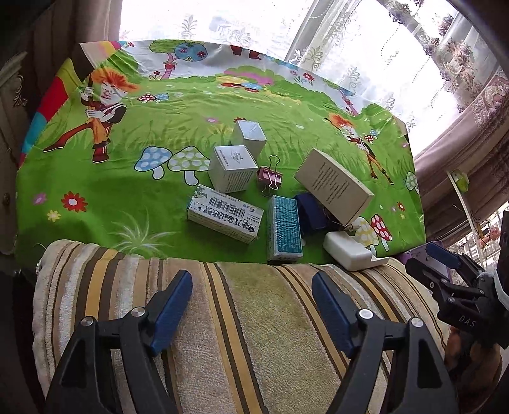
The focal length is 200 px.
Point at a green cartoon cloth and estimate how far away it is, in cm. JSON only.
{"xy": [134, 178], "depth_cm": 20.0}
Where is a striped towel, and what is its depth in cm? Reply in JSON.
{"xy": [254, 318], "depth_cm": 11.8}
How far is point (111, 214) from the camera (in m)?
0.173
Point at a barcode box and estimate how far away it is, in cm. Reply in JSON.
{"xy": [224, 218], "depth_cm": 18.7}
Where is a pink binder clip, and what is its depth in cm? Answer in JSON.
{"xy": [269, 177], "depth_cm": 23.7}
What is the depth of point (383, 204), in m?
0.340
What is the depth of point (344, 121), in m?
0.488
